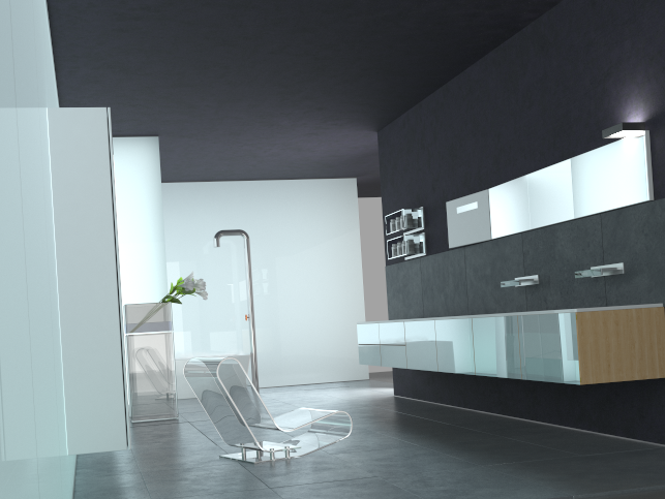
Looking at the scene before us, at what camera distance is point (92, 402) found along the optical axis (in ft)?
18.9

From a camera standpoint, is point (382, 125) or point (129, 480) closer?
point (129, 480)

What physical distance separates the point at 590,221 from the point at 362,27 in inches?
107

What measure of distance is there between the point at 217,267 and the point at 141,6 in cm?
906

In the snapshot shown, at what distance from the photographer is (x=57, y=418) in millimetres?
4378

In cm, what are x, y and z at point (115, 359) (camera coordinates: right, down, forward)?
(-139, 70, 581)

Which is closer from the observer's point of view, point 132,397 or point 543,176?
point 543,176

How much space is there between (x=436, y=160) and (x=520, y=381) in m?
3.16

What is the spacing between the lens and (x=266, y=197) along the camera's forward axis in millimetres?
16759

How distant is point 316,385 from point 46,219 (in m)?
12.0

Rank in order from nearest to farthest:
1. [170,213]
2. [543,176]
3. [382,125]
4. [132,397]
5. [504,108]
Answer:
[543,176], [504,108], [132,397], [382,125], [170,213]

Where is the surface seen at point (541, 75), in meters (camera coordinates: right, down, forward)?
(1.93, -1.60, 8.67)

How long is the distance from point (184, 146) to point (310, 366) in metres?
5.22

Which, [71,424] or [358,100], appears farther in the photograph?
[358,100]

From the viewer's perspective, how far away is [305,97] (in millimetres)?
11038

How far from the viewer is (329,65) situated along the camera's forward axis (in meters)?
9.76

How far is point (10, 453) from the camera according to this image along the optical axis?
1.81 metres

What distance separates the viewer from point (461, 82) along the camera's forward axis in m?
10.4

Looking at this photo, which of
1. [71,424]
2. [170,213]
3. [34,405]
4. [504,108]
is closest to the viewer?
[34,405]

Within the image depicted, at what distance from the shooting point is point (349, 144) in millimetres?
14041

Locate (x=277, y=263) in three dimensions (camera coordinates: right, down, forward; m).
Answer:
(-1.00, 0.27, 16.70)

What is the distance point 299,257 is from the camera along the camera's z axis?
16816mm

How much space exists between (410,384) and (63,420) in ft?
24.9
